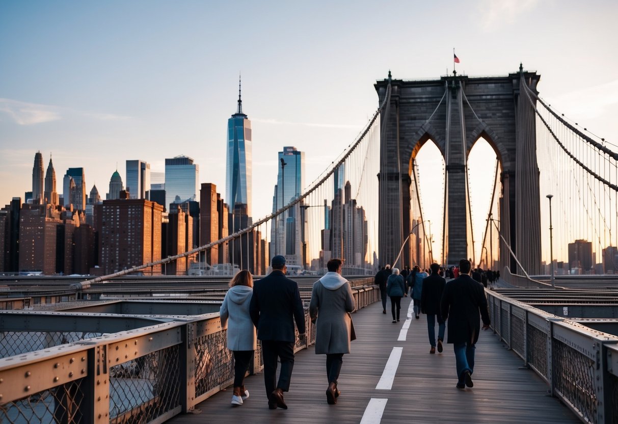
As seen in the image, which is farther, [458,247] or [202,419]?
[458,247]

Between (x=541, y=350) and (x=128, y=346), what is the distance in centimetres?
545

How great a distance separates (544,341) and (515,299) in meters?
5.31

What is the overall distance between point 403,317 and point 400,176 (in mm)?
34833

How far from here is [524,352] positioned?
1041 centimetres

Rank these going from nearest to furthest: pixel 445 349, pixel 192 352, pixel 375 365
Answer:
pixel 192 352, pixel 375 365, pixel 445 349

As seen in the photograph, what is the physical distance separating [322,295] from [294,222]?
145 feet

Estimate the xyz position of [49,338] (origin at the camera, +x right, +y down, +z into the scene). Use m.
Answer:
(-4.72, 2.30, 13.25)

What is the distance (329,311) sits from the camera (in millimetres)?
7652

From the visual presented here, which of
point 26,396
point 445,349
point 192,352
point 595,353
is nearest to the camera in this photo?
point 26,396

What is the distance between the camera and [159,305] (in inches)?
473

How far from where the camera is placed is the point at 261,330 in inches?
281

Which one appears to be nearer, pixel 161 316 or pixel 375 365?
pixel 161 316

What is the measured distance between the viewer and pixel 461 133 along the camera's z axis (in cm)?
5262

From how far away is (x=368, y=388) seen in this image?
8.21 meters

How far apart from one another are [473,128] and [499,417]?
161 ft

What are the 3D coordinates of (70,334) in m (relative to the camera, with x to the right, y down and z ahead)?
(-3.57, 1.83, 10.88)

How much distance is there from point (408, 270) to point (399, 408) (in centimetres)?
2951

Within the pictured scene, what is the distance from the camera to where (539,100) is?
161 ft

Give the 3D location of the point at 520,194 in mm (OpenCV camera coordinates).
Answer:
(14734, -1225, 50719)

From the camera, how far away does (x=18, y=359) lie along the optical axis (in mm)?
4188

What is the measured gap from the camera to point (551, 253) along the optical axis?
120ft

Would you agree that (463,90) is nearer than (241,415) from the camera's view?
No
